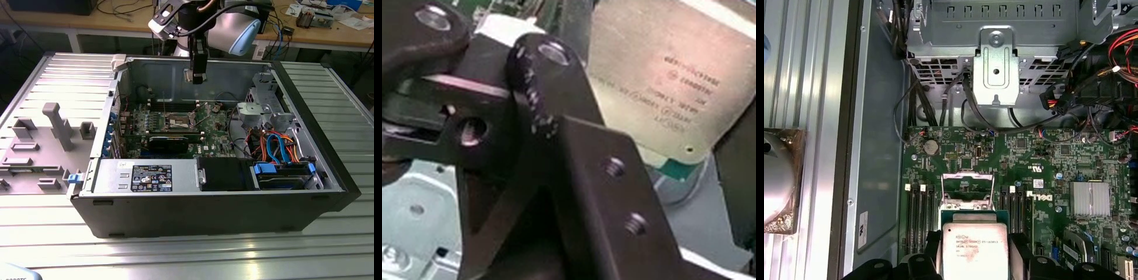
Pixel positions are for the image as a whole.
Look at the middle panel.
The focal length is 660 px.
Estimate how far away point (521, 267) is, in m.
0.08
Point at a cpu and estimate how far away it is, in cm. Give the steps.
Location: (678, 59)
Endpoints: (590, 17), (747, 104)
Size in pixels = √((747 − 590)² + (104 − 17)²) = 179 px
Actual size ≈ 4.2 cm
Distance from the camera = focal length × actual size / size in pixels = 660 × 4.2 / 179 = 15.5 cm
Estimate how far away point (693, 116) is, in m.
0.15
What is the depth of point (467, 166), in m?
0.11
